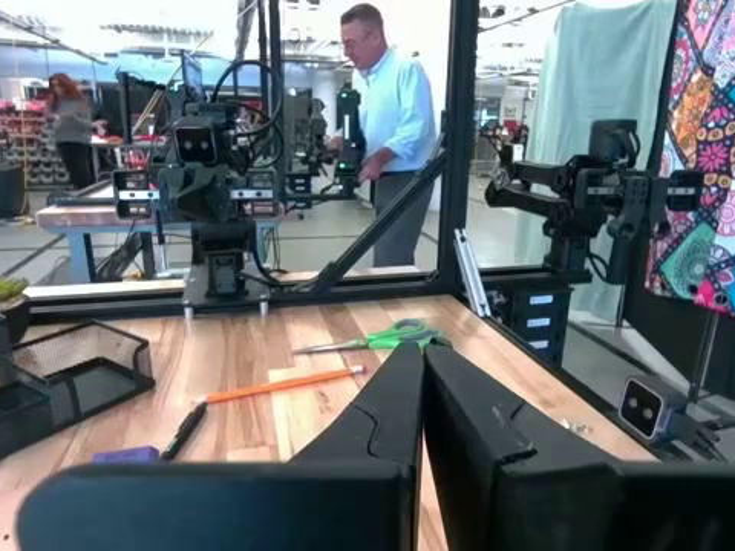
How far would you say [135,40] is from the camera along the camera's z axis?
433.4 centimetres

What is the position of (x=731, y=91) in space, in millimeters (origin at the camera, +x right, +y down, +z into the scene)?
(1405, -713, 1857)

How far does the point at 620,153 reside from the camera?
2.668 feet

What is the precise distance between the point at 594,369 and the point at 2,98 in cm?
512.0

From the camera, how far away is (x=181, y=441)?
16.85 inches

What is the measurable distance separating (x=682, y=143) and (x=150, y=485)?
256.3 cm

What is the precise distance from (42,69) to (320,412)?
511.7 cm

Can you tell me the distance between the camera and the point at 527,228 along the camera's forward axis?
2929 mm

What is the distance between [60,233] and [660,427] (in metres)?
1.713

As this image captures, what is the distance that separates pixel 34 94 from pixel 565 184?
5017 mm

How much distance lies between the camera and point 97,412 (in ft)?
1.551

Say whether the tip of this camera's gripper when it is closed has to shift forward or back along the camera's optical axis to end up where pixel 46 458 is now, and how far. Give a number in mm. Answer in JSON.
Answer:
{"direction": "forward", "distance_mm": 302}

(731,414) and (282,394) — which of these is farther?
(731,414)

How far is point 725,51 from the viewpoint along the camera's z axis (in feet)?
6.219

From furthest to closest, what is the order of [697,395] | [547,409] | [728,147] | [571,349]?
[571,349]
[697,395]
[728,147]
[547,409]

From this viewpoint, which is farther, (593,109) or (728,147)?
(593,109)

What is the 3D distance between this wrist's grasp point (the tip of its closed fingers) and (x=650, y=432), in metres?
0.406

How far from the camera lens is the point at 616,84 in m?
2.555

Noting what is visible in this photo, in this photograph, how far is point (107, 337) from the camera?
552 millimetres

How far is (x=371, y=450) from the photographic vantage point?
61 millimetres

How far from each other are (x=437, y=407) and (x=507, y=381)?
480mm

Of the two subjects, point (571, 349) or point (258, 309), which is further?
point (571, 349)

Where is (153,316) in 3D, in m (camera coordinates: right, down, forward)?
(-0.302, 0.058, 0.711)

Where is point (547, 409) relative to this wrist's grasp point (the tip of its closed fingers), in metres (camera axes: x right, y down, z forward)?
(0.165, 0.113, 0.377)

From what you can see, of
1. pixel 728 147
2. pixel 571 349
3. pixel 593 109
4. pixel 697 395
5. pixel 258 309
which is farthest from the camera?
pixel 593 109

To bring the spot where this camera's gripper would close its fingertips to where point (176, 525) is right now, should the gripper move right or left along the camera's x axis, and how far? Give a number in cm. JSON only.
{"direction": "left", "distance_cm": 2.8}

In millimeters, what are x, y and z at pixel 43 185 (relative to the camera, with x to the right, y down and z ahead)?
(-2972, -823, 4624)
